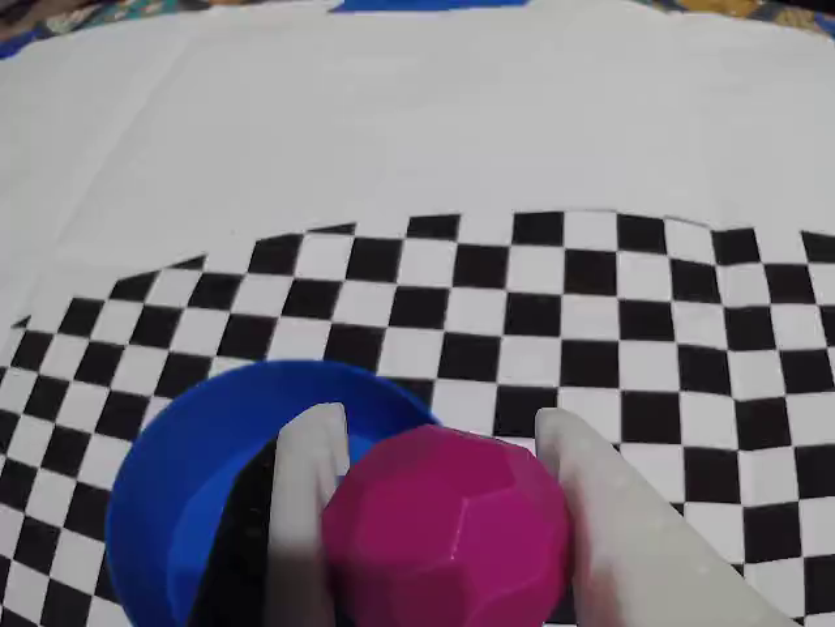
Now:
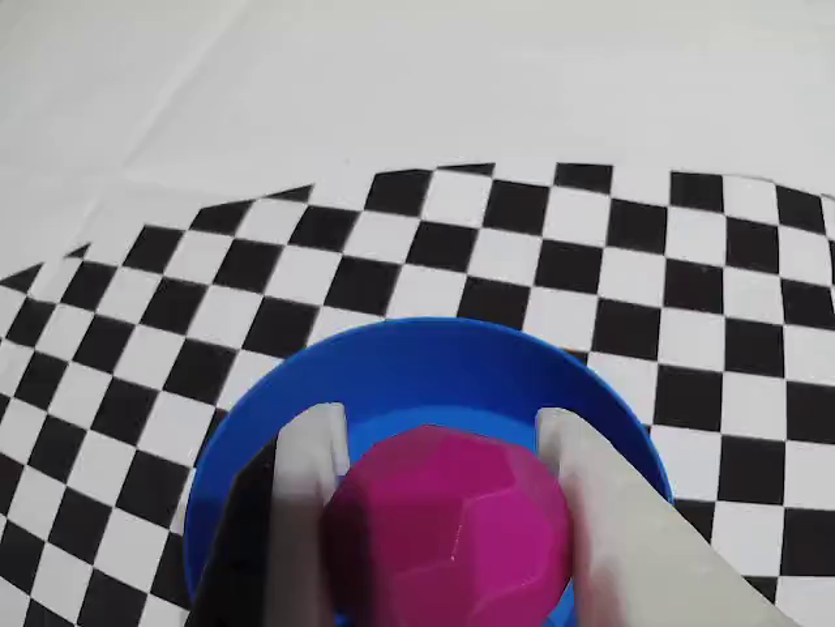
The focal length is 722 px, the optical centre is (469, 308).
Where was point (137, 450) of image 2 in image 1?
[78, 482]
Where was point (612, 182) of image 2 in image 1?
[459, 229]
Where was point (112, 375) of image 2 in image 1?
[55, 423]
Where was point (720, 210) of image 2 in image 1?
[559, 244]
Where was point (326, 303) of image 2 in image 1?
[218, 354]
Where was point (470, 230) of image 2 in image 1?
[335, 283]
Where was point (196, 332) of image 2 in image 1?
[118, 384]
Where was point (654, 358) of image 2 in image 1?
[494, 380]
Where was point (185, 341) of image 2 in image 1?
[110, 392]
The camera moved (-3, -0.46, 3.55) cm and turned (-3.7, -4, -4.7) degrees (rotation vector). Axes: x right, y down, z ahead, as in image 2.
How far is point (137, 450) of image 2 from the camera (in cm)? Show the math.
Match in image 1: (78, 482)
Lens distortion: too large to triangulate
Estimated depth ≈ 18.8 cm
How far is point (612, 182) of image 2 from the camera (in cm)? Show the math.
Match in image 1: (459, 229)
Lens distortion: small
Corrected for the turn = (459, 229) rotated by (3.7, 4, 4.7) degrees = (518, 183)
Parallax in x = 518 − 612 = -94 px
Pixels from centre = 518 − 469 = 49 px
Depth = (focal length × move right − pixels from centre × move ahead) ÷ parallax = (722 × (-3) − 49 × 3.55) ÷ (-94) = (-2166 − 173.95) ÷ (-94) = -2339.95 ÷ (-94) = 24.9 cm
